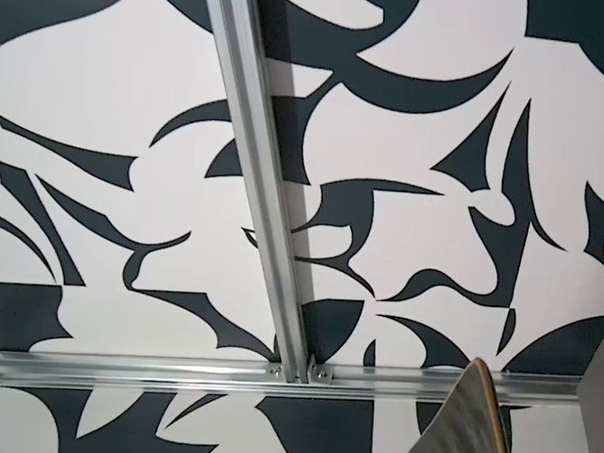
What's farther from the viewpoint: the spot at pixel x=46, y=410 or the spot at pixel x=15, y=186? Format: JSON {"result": "spot at pixel x=46, y=410"}
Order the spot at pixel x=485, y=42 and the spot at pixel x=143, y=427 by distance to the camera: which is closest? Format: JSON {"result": "spot at pixel x=485, y=42"}
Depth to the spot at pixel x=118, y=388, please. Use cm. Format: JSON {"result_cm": 85.7}
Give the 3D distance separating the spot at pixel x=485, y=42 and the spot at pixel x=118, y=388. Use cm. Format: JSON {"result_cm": 65.4}
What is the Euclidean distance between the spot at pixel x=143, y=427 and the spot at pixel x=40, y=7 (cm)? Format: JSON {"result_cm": 49.5}
